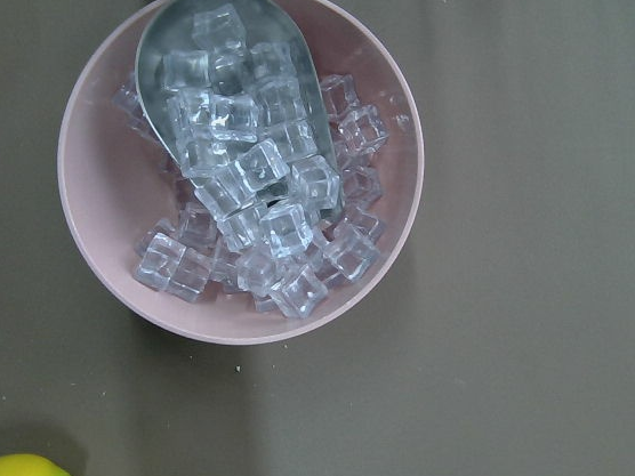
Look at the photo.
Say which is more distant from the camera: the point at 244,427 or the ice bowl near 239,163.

That's the point at 244,427.

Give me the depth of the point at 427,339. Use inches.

It's about 14.9in away.

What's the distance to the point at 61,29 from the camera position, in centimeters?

The point at 61,29 sits about 38.7cm away.

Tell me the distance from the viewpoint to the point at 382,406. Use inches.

The point at 382,406 sits about 14.8in away.

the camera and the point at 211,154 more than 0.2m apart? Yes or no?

Yes.

